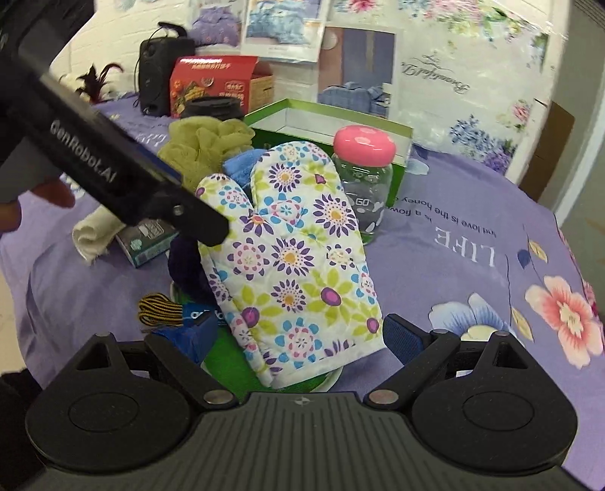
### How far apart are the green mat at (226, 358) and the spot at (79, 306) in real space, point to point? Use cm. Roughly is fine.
16 centimeters

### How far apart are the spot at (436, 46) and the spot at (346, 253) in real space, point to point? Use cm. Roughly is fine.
51 centimeters

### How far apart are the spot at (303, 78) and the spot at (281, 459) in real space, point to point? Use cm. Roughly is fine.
71 centimeters

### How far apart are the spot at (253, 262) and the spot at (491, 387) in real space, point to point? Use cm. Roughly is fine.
15 centimeters

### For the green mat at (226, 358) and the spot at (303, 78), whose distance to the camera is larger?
the spot at (303, 78)

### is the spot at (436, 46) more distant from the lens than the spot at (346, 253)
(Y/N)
Y

